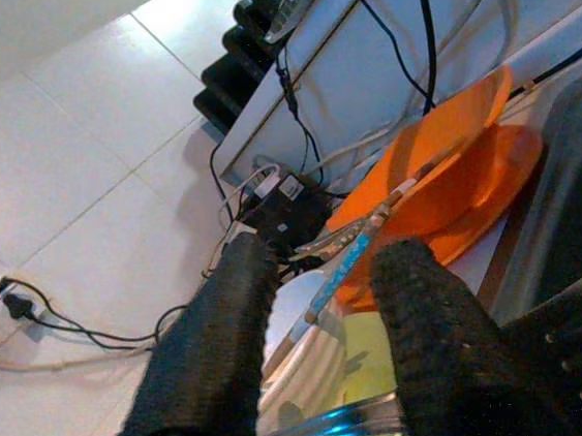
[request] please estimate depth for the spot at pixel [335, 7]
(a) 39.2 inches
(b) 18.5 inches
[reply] b
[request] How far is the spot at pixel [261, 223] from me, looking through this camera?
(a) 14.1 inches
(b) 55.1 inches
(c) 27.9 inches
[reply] c
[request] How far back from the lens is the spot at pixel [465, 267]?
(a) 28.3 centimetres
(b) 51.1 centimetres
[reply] a
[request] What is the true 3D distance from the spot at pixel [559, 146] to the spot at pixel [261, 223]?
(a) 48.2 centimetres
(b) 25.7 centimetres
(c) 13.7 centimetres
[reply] a
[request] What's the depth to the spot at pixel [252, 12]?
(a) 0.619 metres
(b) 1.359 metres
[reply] a
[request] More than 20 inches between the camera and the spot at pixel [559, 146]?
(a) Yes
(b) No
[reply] b
